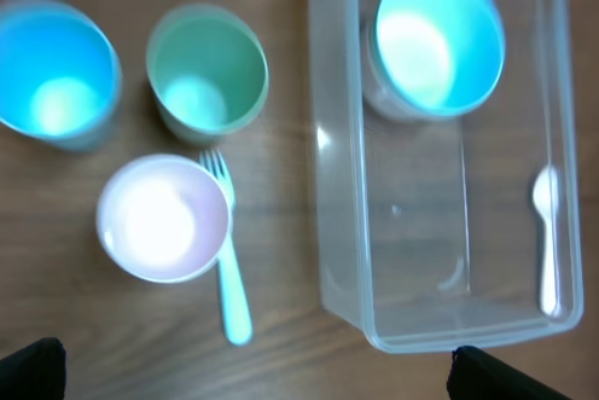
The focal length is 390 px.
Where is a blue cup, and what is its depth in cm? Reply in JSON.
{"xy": [41, 58], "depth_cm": 25.7}
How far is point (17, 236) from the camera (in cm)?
28.7
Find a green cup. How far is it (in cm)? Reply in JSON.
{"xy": [207, 64], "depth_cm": 30.4}
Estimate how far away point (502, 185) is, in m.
0.407
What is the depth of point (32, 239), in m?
0.290
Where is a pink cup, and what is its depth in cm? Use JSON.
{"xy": [164, 219], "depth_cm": 31.0}
